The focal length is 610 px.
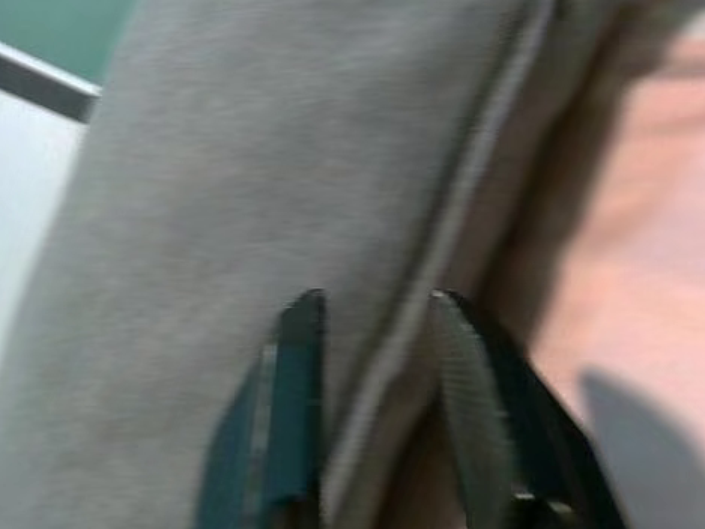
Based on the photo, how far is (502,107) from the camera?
157 mm

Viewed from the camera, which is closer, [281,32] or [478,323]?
[478,323]

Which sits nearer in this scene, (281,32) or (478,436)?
(478,436)

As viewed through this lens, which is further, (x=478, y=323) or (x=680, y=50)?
(x=680, y=50)

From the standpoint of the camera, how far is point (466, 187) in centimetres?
15.2

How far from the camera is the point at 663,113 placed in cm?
16.9

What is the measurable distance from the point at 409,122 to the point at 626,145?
2.66 inches

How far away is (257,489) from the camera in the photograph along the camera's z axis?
0.072m

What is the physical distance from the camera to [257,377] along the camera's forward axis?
0.291 ft

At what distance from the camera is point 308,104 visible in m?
0.151

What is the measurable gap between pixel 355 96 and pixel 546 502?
4.10 inches

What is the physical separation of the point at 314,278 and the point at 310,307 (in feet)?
0.113

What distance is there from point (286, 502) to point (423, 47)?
116 mm

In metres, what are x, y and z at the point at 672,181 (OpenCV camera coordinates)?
(0.083, -0.022, 0.160)

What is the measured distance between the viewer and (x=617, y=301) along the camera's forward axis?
0.505 feet

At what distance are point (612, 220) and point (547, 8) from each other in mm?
59

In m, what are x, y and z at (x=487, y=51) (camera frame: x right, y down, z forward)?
(0.035, -0.055, 0.154)

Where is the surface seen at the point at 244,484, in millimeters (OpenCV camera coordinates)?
(-13, 26, 73)

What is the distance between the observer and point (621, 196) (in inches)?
6.58

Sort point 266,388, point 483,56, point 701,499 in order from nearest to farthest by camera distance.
point 266,388 → point 701,499 → point 483,56

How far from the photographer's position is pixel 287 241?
14.3 centimetres

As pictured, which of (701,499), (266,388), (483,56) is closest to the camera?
(266,388)

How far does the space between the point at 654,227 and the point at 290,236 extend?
9.3 cm
